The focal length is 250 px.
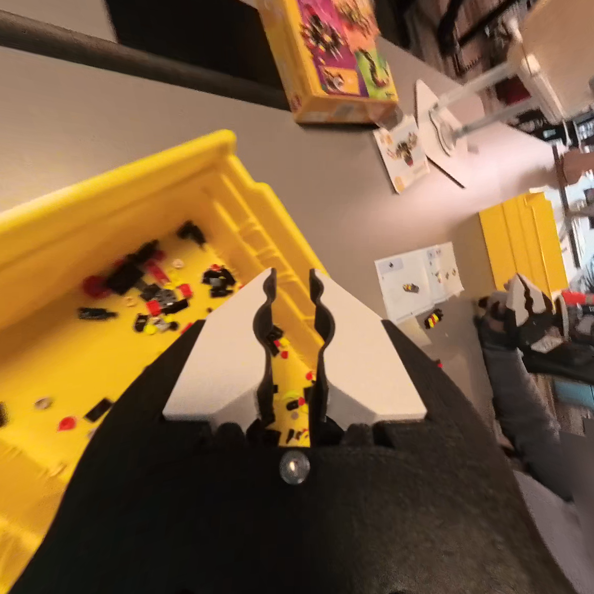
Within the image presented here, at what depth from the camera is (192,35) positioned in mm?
243

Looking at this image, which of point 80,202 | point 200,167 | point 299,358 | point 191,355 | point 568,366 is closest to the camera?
point 191,355

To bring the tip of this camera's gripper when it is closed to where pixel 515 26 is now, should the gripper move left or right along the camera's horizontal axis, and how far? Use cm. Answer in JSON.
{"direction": "right", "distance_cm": 28.8}

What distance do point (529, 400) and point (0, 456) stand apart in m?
0.794

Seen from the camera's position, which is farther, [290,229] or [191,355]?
[290,229]

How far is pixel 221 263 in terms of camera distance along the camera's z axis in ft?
0.776

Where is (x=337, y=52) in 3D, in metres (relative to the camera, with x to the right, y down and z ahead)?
(0.048, -0.286, 0.292)

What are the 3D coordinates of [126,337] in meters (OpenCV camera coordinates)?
(-0.128, 0.030, 0.188)

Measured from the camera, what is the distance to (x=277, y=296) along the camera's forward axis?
0.730ft

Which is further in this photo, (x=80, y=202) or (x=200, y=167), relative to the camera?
(x=200, y=167)

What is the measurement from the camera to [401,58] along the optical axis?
0.481 metres

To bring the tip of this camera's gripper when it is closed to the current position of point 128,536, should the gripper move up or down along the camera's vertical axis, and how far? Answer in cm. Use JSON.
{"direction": "down", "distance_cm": 5.5}

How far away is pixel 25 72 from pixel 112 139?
57 mm

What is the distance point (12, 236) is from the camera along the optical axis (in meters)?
0.096

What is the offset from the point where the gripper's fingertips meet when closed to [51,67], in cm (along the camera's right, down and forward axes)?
(-17.8, -15.1, 2.8)

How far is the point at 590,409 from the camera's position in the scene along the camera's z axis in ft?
11.299

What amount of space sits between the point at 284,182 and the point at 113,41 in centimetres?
17.8

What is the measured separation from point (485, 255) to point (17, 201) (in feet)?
2.669

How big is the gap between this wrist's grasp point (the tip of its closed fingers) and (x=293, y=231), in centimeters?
3.1

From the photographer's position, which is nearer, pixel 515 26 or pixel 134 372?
pixel 134 372

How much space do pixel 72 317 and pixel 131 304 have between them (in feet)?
0.115

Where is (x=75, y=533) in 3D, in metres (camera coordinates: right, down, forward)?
(-0.040, 0.042, 0.045)

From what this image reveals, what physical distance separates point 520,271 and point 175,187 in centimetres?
75.4

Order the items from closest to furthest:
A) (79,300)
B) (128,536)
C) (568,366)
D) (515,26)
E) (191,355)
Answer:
(128,536) → (191,355) → (79,300) → (515,26) → (568,366)

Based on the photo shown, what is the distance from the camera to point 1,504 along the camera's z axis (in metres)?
0.127

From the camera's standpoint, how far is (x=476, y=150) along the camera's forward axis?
26.38 inches

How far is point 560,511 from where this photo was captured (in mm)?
384
